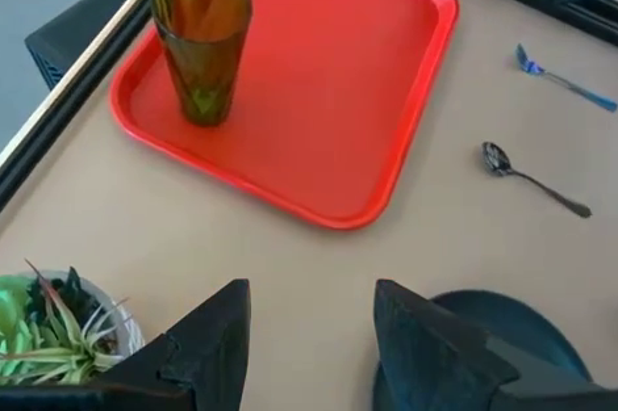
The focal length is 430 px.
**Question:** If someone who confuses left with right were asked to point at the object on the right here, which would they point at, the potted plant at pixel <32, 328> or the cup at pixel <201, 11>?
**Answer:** The potted plant.

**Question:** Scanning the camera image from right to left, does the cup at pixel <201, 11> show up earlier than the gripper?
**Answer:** No.

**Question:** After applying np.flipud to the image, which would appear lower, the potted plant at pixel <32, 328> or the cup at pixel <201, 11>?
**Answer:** The cup.

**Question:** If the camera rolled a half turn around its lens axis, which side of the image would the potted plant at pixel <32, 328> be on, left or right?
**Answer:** Right.

